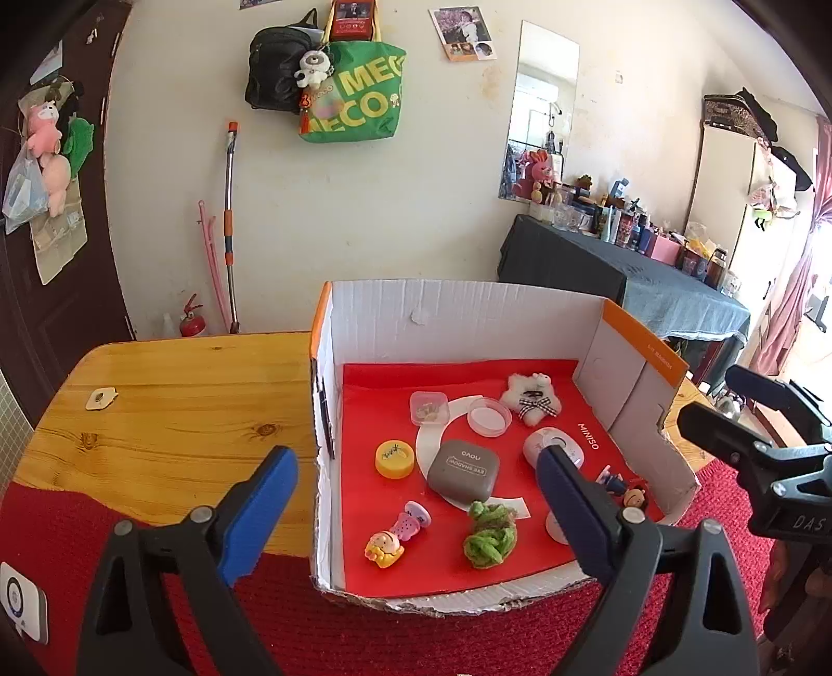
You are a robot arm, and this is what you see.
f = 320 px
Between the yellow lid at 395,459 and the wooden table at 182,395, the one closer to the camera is the yellow lid.
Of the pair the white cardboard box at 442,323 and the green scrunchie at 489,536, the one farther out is the white cardboard box.
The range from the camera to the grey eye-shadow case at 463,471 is 8 inches.
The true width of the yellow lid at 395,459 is 1 inch.
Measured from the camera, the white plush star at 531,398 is 11 inches away.
